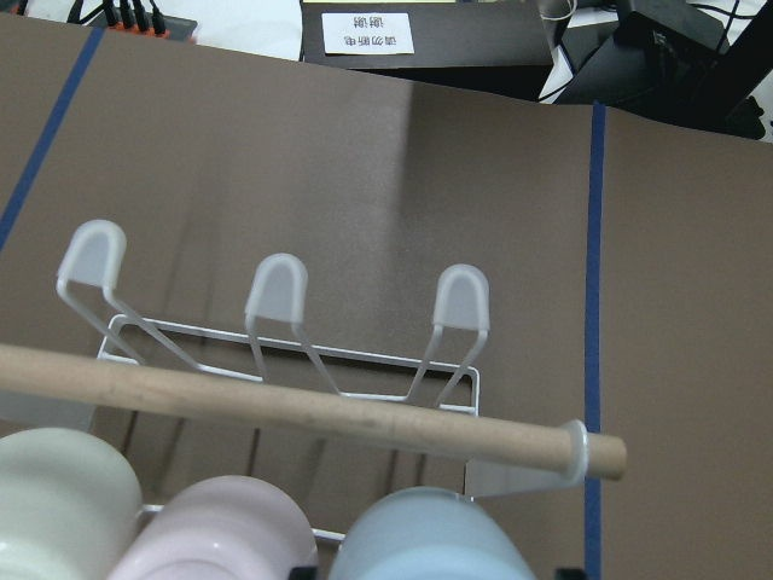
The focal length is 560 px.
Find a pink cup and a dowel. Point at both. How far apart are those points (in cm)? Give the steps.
Pink cup: at (230, 528), depth: about 17.9 cm
Dowel: at (44, 373), depth: about 16.9 cm
Gap across the image: about 7.4 cm
Depth gap = 17.9 - 16.9 = 1.0 cm
Total distance = sqrt(gap across the image^2 + depth gap^2) = sqrt(7.4^2 + 1.0^2) = 7.5 cm
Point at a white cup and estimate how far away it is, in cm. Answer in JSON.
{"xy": [70, 500], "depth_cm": 19.2}
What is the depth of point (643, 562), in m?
0.325
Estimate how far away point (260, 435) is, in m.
0.333
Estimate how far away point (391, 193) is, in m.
0.405
